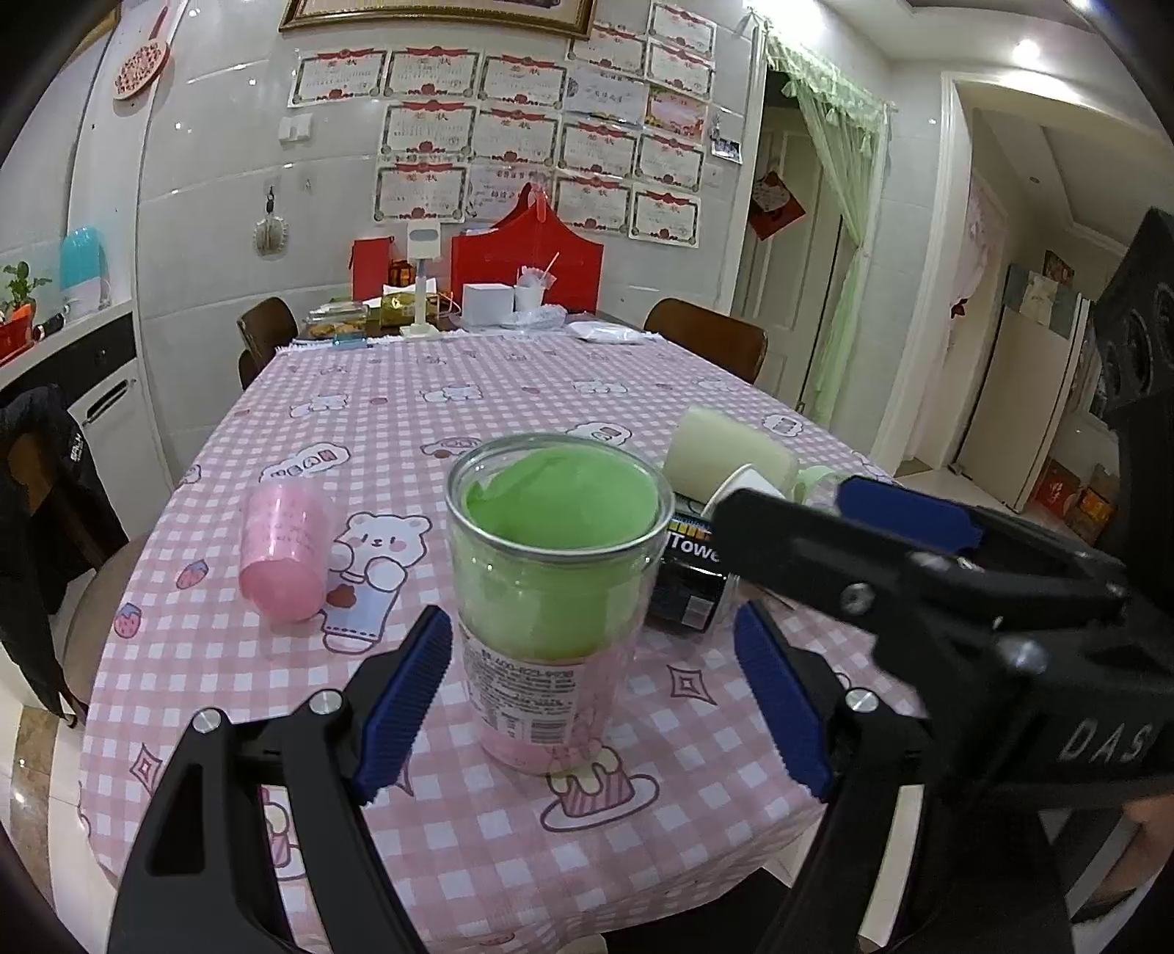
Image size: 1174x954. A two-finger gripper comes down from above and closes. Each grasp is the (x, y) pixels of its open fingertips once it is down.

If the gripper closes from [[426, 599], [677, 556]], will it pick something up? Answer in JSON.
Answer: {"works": true}

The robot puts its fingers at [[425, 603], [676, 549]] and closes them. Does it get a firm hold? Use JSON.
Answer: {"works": true}

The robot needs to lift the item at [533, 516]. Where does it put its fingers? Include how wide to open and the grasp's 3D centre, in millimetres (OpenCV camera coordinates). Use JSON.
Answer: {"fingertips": [[421, 544], [685, 571]], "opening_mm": 90, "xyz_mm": [-13, 22, 147]}

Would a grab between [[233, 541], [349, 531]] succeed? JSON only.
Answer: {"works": true}

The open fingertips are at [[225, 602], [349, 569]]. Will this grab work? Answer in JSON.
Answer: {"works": true}

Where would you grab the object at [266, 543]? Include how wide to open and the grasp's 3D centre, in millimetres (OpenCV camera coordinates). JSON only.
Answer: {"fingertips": [[233, 559], [346, 542]], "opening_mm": 79, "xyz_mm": [-183, 35, 226]}

